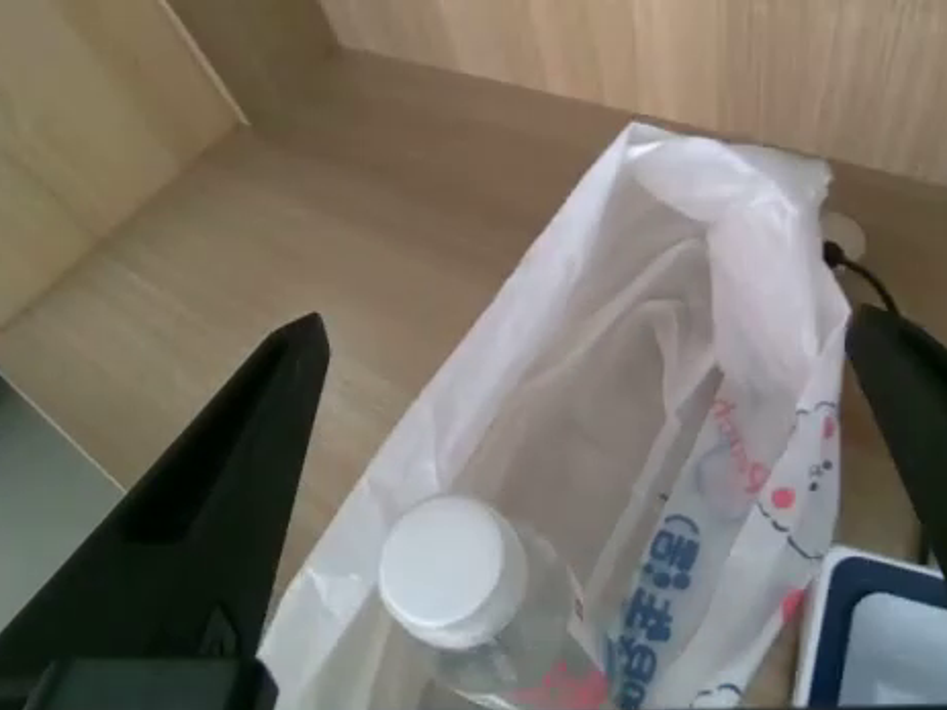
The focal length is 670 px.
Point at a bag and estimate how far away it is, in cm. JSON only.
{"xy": [622, 410], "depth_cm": 39.5}
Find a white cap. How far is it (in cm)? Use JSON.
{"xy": [455, 565], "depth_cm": 17.0}
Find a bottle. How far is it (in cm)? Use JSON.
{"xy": [481, 596], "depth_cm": 16.5}
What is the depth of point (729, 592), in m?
0.31
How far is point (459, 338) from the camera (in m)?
0.47
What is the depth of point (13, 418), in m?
1.44
